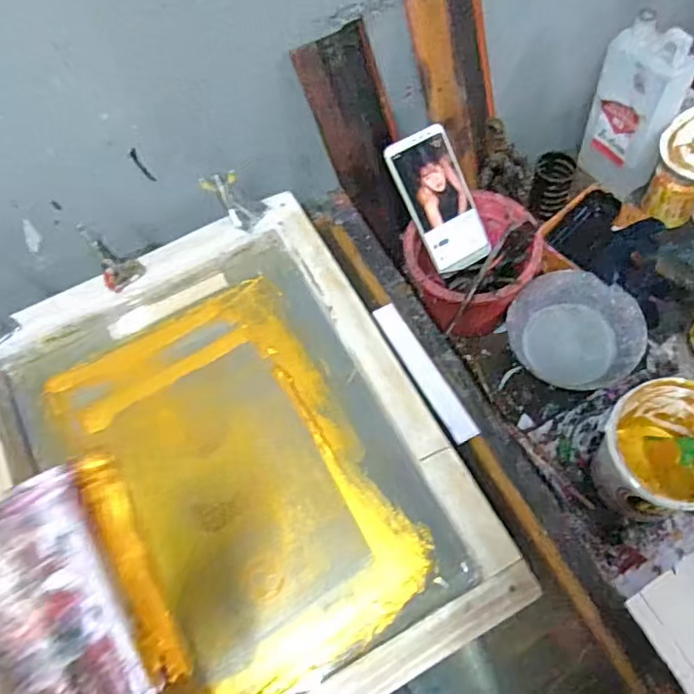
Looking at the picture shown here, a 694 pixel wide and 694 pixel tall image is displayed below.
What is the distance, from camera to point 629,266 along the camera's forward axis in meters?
0.691

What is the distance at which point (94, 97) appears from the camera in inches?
24.35

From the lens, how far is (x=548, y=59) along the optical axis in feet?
2.655

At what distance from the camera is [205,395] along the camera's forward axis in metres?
0.558

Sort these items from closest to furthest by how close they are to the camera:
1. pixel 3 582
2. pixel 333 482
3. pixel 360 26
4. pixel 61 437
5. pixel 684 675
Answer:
pixel 3 582, pixel 333 482, pixel 61 437, pixel 360 26, pixel 684 675

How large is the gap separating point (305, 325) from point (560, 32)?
1.903ft

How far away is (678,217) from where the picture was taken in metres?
0.730

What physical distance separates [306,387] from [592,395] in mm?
358

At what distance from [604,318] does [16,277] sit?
2.304 feet

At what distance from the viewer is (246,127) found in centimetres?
69.0

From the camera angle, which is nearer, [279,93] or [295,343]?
[295,343]

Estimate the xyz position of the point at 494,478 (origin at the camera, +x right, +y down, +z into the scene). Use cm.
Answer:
(13.5, 12.0, 48.4)

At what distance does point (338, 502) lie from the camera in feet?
1.594

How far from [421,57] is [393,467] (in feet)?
1.551

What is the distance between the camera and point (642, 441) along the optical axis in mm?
593

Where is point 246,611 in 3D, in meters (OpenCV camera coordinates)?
(-0.080, 0.218, 0.452)

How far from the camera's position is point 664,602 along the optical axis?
116.2 cm

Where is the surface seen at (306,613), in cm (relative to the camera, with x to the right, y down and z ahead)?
(-3.2, 21.8, 44.4)

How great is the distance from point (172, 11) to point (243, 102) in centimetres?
10.3

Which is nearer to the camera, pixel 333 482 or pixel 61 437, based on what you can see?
pixel 333 482

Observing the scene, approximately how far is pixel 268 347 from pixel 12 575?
0.324 metres

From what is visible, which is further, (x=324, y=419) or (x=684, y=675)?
(x=684, y=675)

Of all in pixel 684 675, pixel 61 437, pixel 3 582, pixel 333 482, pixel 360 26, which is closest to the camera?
pixel 3 582
